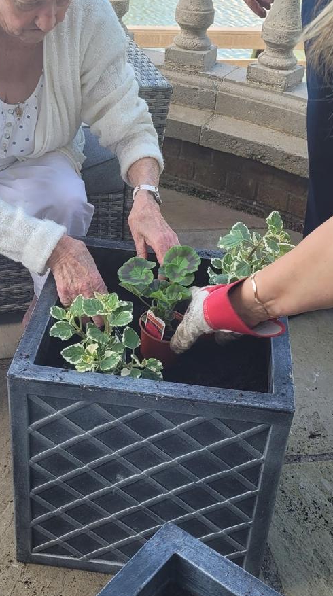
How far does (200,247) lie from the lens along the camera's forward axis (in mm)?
2757

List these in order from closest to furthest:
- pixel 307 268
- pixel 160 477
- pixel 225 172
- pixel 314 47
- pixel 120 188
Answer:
pixel 314 47 < pixel 307 268 < pixel 160 477 < pixel 120 188 < pixel 225 172

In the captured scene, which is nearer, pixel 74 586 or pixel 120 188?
pixel 74 586

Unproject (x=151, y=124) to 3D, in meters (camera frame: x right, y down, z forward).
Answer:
(-0.04, -0.49, 1.92)

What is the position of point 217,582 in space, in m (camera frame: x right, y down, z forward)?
(0.07, 0.37, 0.95)

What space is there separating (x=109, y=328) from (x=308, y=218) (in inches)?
45.3

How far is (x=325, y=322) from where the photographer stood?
244cm

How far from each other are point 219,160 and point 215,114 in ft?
0.69

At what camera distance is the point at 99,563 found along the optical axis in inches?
61.4

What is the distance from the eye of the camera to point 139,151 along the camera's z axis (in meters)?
1.86

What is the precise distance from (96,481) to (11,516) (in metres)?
0.39

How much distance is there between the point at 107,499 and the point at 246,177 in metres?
1.86

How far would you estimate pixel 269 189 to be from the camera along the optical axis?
2950 millimetres

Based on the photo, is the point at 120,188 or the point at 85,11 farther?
the point at 120,188

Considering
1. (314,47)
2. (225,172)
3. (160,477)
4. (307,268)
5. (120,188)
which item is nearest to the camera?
(314,47)

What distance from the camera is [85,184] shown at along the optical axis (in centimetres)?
211

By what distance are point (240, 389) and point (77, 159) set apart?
888 millimetres

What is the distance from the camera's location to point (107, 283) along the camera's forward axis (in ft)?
5.41

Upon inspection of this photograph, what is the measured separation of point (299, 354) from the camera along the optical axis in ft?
7.49

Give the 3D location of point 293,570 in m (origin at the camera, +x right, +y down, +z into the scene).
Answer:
(0.29, 0.62, 1.64)

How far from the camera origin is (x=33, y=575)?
5.17 ft

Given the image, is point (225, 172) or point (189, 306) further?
point (225, 172)

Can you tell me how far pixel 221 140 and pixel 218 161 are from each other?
0.40ft
